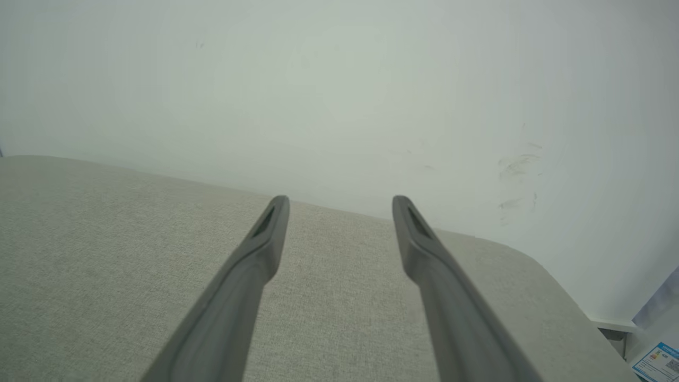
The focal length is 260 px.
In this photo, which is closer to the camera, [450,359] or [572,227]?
[450,359]

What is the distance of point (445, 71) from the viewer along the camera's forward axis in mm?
519

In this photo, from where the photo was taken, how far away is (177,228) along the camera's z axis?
1.134ft

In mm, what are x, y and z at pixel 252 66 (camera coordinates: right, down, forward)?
(-185, -260, 554)

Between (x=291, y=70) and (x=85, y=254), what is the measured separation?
46.1 centimetres

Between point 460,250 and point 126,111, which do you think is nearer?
point 460,250

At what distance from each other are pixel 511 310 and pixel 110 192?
60.6 centimetres

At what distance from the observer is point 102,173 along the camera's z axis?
0.469 meters

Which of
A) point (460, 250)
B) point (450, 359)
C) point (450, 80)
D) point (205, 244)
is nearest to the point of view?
point (450, 359)

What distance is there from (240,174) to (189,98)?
20.7cm

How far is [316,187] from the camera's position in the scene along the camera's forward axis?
0.640 m

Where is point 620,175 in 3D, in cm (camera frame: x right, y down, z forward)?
(63.7, -2.7, 55.3)

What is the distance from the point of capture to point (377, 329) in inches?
10.17

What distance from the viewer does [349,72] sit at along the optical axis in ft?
1.766

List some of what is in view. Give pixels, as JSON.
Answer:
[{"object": "white card", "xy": [658, 363]}]

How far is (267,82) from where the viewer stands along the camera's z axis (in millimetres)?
562

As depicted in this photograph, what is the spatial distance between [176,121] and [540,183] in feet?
2.838

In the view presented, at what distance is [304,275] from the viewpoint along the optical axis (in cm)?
30.6
